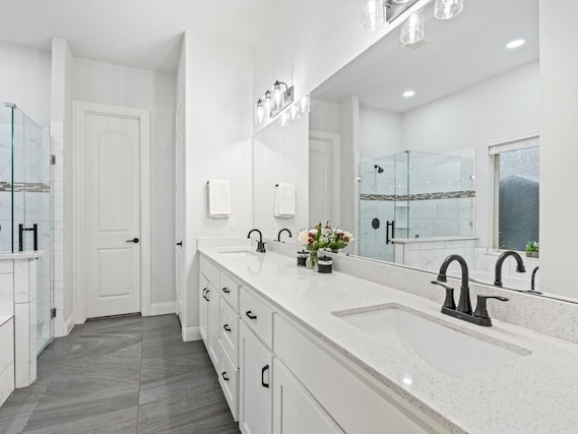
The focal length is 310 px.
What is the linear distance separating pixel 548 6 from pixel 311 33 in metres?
1.48

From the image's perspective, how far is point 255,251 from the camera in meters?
2.80

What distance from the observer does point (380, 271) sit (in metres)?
1.49

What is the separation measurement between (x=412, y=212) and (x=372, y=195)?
29 centimetres

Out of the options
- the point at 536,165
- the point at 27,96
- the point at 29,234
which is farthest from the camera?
the point at 27,96

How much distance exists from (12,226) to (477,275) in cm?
306

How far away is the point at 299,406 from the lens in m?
0.98

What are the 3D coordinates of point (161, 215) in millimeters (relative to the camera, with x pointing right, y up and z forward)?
(-1536, 11, 3687)

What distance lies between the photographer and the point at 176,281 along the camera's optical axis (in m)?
3.67

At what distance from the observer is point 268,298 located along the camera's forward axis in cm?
122

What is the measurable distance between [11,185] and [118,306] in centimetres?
173

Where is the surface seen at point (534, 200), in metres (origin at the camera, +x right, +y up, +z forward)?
(0.73, 0.05, 0.94)

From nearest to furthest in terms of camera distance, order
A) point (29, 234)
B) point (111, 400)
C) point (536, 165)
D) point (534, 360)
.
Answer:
point (534, 360) < point (536, 165) < point (111, 400) < point (29, 234)

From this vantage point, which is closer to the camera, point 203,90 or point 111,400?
point 111,400

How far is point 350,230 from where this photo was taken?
5.77 feet

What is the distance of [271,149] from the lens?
2772mm

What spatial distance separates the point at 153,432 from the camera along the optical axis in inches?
66.1

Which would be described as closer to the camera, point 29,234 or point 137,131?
point 29,234

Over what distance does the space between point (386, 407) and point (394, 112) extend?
120 cm

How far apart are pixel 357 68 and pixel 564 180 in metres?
1.11

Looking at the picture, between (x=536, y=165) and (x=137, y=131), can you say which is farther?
(x=137, y=131)

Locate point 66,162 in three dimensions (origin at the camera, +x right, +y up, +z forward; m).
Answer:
(-2.25, 0.55, 3.08)

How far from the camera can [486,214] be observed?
3.56 feet
